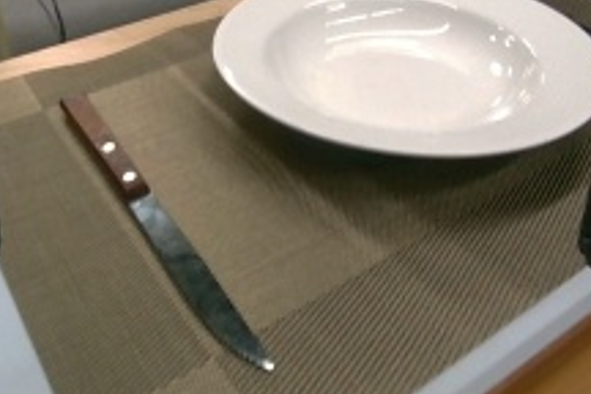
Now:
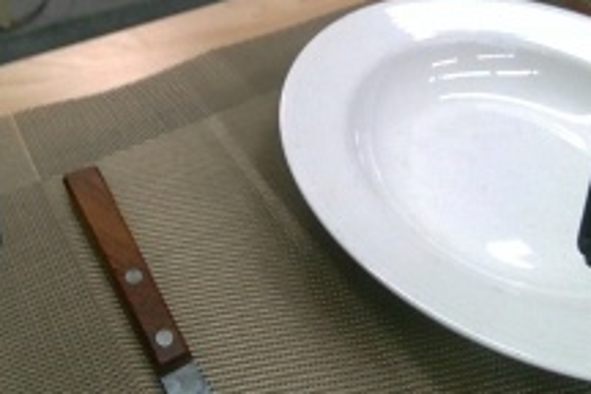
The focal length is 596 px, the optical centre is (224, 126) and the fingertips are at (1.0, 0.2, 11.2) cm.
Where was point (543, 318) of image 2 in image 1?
[417, 138]
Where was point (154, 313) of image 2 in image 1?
[123, 165]
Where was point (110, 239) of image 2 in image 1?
[93, 130]
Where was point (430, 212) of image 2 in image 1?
[332, 101]
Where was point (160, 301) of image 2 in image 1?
[128, 158]
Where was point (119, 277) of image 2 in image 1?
[99, 152]
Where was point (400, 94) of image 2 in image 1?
[311, 36]
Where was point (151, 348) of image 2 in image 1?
[121, 186]
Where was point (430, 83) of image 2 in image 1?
[334, 26]
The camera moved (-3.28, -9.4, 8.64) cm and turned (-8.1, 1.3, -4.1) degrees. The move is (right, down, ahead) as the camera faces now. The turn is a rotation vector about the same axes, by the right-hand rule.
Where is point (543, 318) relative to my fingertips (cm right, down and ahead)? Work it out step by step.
Same point in image 1: (417, 138)
Lens distortion: small
Without the rotation = (417, 138) rotated by (8.1, -1.3, 4.1) degrees = (405, 67)
Parallax in y = 67 − 318 = -251 px
Pixels from centre = 67 − 126 = -59 px
Depth = (focal length × move down − pixels from centre × move ahead) ÷ parallax = (596 × (-9.4) − (-59) × 8.64) ÷ (-251) = (-5602.4 − (-509.76)) ÷ (-251) = -5092.64 ÷ (-251) = 20.3 cm
Right of the camera = (x − centre x) × depth ÷ focal length = (543 − 224) × 20.3 ÷ 596 = 10.9 cm
Down from the camera = (y − centre y) × depth ÷ focal length = (318 − 126) × 20.3 ÷ 596 = 6.5 cm
From the fingertips = (right, down, depth) − fingertips = (10.9, 6.5, 20.3) − (1.0, 0.2, 11.2) = (9.9, 6.3, 9.1) cm
Between the fingers? no
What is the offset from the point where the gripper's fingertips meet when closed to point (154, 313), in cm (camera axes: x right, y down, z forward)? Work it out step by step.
Same point in image 1: (123, 165)
Lens distortion: small
Without the rotation = (123, 165) rotated by (8.1, -1.3, 4.1) degrees = (109, 73)
Parallax in y = 73 − 313 = -240 px
Pixels from centre = 73 − 126 = -53 px
Depth = (focal length × move down − pixels from centre × move ahead) ÷ parallax = (596 × (-9.4) − (-53) × 8.64) ÷ (-240) = (-5602.4 − (-457.92)) ÷ (-240) = -5144.48 ÷ (-240) = 21.4 cm
Right of the camera = (x − centre x) × depth ÷ focal length = (154 − 224) × 21.4 ÷ 596 = -2.5 cm
Down from the camera = (y − centre y) × depth ÷ focal length = (313 − 126) × 21.4 ÷ 596 = 6.7 cm
From the fingertips = (right, down, depth) − fingertips = (-2.5, 6.7, 21.4) − (1.0, 0.2, 11.2) = (-3.5, 6.5, 10.2) cm
Between the fingers? no
